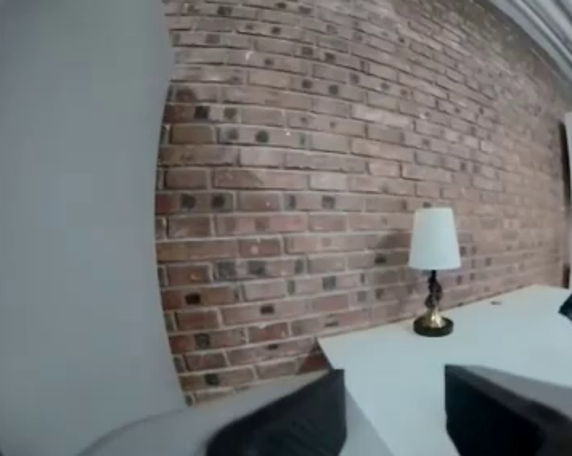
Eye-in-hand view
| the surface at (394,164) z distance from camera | 717 millimeters |
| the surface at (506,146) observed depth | 802 millimeters |
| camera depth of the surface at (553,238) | 863 millimeters |
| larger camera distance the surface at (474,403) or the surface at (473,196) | the surface at (473,196) |
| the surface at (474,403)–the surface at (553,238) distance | 1698 millimeters |
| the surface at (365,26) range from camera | 711 millimeters |
